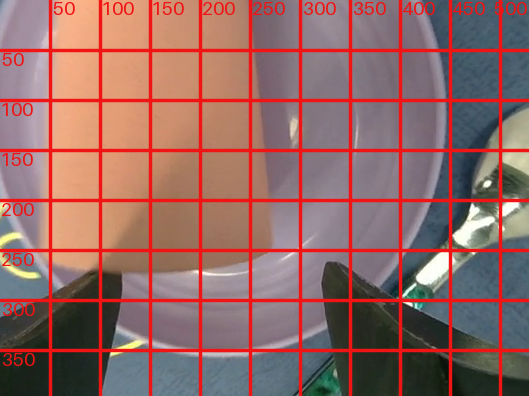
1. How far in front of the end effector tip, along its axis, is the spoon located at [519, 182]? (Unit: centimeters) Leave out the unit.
3.8
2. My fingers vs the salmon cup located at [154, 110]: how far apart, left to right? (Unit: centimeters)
left: 1.9
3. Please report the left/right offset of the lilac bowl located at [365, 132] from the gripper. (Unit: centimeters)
right: 6.0
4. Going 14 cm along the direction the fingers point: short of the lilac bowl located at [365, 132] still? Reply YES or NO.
NO
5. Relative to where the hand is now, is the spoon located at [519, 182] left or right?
right
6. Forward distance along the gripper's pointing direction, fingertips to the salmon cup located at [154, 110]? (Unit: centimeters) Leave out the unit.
2.7
